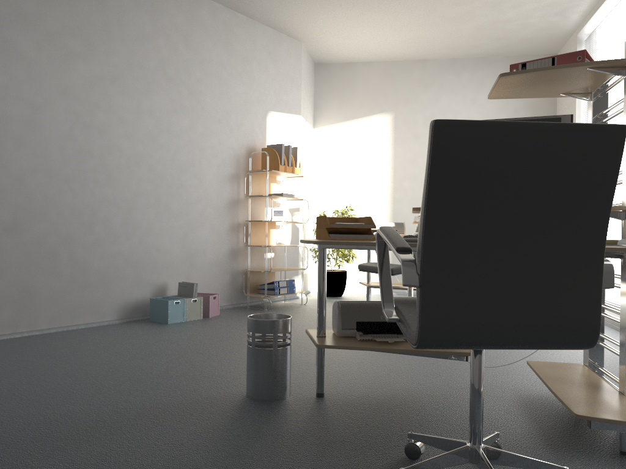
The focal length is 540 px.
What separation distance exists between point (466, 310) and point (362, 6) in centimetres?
459

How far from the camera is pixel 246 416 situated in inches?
88.3

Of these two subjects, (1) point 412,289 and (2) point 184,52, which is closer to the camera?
(1) point 412,289

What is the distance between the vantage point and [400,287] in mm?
5040

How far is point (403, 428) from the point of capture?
213cm

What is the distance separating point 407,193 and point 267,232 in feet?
7.61

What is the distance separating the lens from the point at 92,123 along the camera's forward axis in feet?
14.0

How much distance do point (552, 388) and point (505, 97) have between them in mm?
1406

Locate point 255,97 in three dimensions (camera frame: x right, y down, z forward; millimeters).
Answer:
(-603, -1449, 5723)

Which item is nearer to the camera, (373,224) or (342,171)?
(373,224)

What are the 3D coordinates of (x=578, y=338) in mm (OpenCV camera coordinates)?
(705, 276, 1438)

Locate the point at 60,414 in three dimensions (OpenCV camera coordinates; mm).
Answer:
(-1037, 740, 2230)

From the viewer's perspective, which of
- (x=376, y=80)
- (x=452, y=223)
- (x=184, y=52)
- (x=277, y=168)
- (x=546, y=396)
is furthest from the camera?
(x=376, y=80)

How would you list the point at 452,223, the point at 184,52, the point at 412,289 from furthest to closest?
1. the point at 184,52
2. the point at 412,289
3. the point at 452,223

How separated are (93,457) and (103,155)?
3.02 metres

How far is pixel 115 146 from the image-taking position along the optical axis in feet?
14.5

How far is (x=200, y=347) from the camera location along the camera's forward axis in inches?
141

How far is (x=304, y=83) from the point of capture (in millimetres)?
6479

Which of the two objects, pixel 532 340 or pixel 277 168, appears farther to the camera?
pixel 277 168

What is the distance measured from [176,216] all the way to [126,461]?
333 cm

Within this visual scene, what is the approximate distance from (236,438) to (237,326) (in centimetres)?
241

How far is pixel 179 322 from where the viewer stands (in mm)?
4510

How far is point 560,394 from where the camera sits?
2154mm
